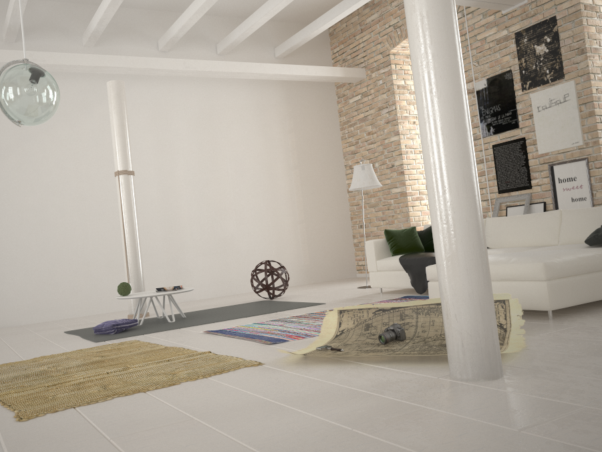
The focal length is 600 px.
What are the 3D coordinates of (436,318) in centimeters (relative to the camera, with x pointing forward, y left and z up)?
(426, -93, -64)

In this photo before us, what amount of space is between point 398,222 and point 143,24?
533 cm

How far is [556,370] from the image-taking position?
9.69ft

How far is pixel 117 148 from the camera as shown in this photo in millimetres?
7522

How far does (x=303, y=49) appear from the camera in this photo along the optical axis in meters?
11.1

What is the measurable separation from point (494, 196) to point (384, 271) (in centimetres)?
225

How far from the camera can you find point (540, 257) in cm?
451

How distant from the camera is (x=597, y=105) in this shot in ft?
24.1

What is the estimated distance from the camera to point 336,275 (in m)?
11.0

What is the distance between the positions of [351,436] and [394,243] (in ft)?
17.7

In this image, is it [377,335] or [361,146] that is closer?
[377,335]

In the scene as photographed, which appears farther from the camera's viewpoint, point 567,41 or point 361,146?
point 361,146

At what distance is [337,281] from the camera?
10468 millimetres

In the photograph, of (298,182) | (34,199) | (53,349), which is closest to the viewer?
(53,349)

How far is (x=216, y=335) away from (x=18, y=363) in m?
1.65

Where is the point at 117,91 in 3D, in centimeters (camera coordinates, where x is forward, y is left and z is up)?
(755, 239, 176)

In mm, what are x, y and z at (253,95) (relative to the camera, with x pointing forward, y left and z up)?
(10406, 834, 2293)

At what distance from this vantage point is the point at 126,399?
3.08 m

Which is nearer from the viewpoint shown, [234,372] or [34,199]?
[234,372]

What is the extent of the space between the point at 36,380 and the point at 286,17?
8.50m

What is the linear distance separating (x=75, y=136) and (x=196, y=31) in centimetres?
283

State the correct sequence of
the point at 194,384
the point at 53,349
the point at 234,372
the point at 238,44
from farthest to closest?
the point at 238,44, the point at 53,349, the point at 234,372, the point at 194,384

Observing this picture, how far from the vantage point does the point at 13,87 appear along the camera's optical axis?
442 centimetres
